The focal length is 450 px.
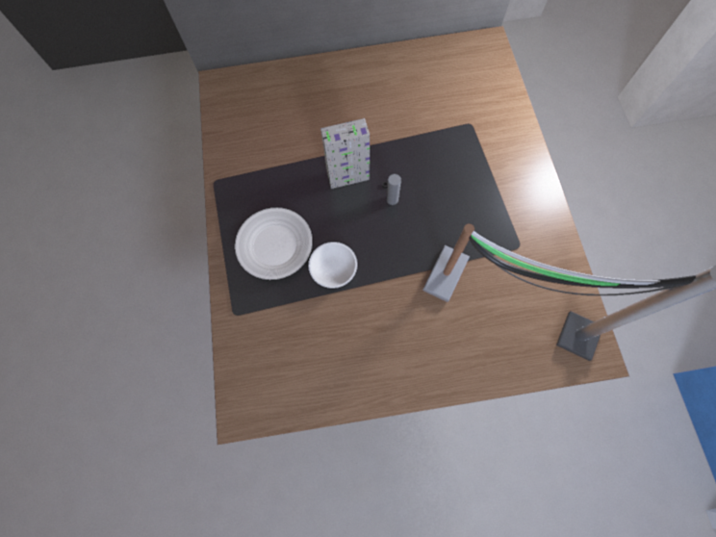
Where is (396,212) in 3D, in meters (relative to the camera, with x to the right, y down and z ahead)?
(0.084, -0.123, 0.984)

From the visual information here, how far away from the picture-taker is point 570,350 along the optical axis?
0.871 metres

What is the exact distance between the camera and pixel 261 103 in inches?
42.91

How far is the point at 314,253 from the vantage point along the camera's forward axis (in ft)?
3.043

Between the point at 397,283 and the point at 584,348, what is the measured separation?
1.223 ft

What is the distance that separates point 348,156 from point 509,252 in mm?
374

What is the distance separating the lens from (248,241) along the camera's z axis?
37.71 inches

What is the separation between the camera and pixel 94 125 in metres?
1.972

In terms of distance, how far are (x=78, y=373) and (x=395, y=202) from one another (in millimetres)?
1362

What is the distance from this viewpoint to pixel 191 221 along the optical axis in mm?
1808

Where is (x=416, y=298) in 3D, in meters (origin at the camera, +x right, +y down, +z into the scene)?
(0.118, 0.061, 0.922)

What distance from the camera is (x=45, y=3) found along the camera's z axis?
1.774m

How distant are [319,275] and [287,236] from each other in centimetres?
11.6

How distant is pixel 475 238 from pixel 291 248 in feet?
1.314

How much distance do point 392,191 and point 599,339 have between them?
1.612ft

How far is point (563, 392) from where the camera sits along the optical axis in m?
1.568

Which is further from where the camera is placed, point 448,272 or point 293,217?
point 293,217

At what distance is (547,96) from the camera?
197.3 cm

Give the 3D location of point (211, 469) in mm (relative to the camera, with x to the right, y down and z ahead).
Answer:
(-488, 666, 1507)
